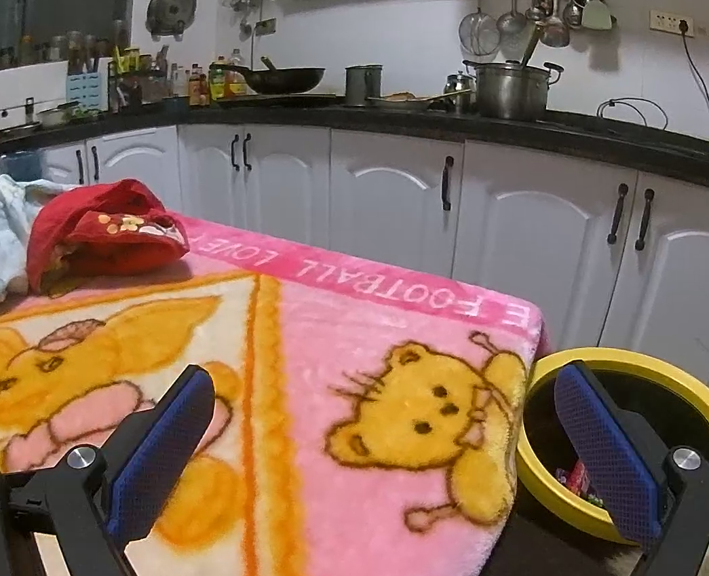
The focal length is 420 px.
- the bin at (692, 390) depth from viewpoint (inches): 13.9
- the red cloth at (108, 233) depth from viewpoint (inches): 16.9
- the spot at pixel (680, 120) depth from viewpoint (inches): 36.0
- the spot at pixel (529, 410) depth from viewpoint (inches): 15.9
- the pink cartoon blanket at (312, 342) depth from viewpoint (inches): 14.9
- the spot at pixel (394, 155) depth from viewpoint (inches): 38.8
